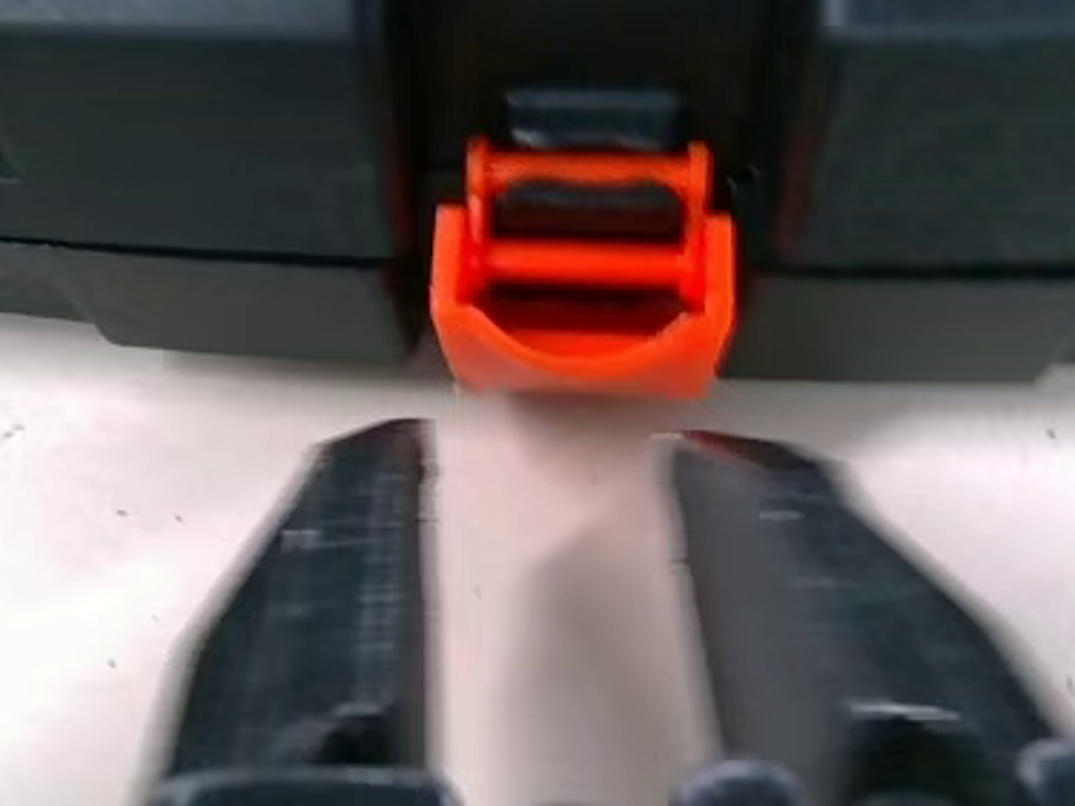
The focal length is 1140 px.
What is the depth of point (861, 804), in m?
0.071
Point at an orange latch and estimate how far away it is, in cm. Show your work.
Location: (603, 294)
Endpoints: (434, 267), (735, 271)
Size in pixels = √((735 - 434)² + (271 - 267)²) = 301 px
True size ≈ 2.8 cm
Depth = focal length · true size / size in pixels = 1140 · 2.8 / 301 = 10.6 cm
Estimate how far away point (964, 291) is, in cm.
10.8
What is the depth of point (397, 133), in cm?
10.2
